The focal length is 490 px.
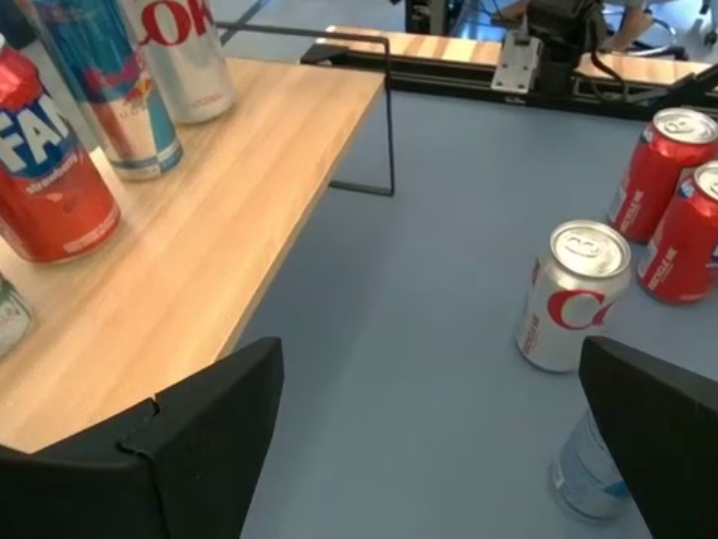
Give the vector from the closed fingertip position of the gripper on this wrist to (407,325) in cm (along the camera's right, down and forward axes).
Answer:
(2.9, 3.2, 34.1)

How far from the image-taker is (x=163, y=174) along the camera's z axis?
1.244 feet

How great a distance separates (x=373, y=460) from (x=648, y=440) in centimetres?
31.5

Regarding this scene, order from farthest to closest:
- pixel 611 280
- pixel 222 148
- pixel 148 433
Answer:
pixel 222 148, pixel 611 280, pixel 148 433

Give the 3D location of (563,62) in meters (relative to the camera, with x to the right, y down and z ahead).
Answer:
(0.271, -0.275, 0.625)

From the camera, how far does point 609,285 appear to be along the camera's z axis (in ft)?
1.054

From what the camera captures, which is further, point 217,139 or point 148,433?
point 217,139

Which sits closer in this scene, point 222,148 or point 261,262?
point 261,262

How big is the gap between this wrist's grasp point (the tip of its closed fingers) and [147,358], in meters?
0.209

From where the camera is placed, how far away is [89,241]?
0.319 meters

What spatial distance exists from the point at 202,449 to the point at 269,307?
0.412m

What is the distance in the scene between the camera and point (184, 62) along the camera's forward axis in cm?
37.9

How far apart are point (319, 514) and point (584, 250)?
0.873 feet

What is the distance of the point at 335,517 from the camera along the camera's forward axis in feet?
1.132

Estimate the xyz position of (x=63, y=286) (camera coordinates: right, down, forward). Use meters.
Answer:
(-0.182, 0.011, 0.308)

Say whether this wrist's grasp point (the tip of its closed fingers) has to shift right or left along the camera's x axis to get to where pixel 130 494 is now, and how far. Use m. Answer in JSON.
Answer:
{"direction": "left", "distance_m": 0.043}

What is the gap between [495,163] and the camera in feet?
1.961

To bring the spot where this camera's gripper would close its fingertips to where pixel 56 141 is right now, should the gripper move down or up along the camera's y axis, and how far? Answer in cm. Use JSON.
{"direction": "up", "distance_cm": 9.1}

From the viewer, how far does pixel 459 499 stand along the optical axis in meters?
0.345

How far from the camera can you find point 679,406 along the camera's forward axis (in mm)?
72

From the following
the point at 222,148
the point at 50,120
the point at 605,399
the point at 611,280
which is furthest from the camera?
the point at 222,148

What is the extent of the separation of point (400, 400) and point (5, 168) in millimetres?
306

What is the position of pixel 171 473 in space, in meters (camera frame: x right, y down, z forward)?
(-0.024, 0.027, 0.064)

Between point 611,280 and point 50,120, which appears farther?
point 611,280

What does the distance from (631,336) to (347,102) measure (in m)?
0.330

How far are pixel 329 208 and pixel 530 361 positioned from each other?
28.3cm

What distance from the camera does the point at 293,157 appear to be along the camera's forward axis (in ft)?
1.266
